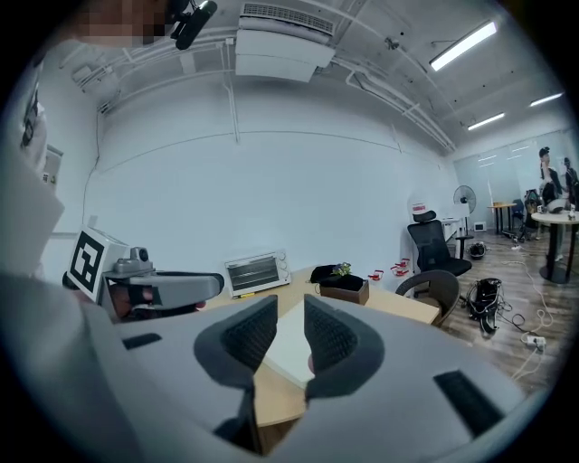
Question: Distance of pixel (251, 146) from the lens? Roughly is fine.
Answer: ~1.13 m

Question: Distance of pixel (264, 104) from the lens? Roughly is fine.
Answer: ~1.18 m

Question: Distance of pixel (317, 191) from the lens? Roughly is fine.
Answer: ~1.29 m

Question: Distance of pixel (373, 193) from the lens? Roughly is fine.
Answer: ~1.51 m

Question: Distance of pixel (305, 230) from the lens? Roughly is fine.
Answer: ~1.24 m

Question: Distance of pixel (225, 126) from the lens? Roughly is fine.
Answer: ~1.06 m

